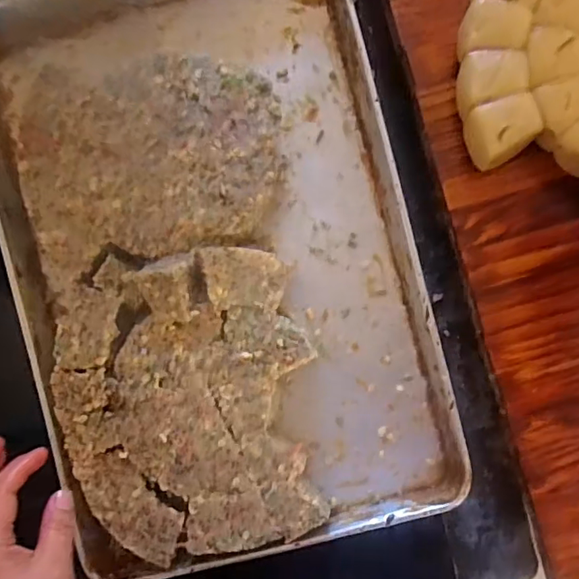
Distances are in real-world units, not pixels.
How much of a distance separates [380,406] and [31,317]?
0.378m

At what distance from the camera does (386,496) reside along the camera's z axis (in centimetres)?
52.4

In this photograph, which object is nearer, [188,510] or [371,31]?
[188,510]

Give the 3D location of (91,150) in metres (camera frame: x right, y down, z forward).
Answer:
(-0.196, -0.133, 0.563)

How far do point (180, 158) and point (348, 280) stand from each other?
208mm

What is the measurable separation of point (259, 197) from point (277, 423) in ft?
0.764

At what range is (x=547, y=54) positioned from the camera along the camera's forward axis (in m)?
0.496

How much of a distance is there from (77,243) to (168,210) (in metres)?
0.100

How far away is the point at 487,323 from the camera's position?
509 millimetres

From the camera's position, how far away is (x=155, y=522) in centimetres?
50.2

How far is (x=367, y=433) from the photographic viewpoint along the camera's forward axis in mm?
542

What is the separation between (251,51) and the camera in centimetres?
61.0

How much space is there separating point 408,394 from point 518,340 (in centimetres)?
12.3

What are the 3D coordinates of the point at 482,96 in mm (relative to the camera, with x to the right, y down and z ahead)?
(179, -173, 502)

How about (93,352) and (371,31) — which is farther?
(371,31)

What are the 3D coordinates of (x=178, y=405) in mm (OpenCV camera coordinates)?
(-109, 117, 515)

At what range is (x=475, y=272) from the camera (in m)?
0.516

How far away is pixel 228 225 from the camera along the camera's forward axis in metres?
0.543

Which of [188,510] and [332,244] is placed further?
[332,244]

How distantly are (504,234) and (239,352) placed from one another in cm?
28.8

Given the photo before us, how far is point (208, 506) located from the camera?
49.8cm
